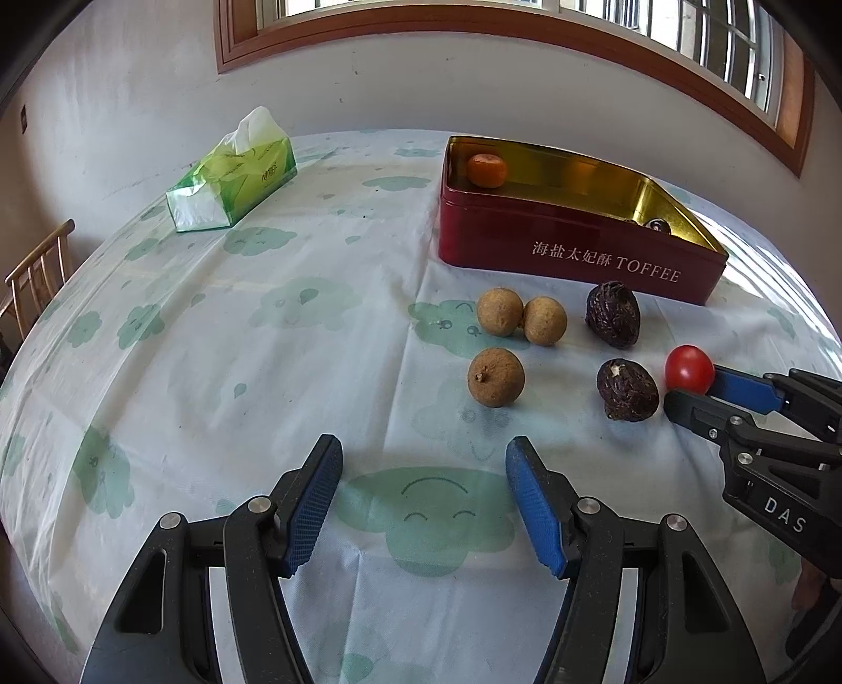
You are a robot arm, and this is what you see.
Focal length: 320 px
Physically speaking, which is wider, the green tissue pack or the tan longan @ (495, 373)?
green tissue pack
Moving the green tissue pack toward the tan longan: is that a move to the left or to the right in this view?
right
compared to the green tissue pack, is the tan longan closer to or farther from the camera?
closer
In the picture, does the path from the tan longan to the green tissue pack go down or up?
up
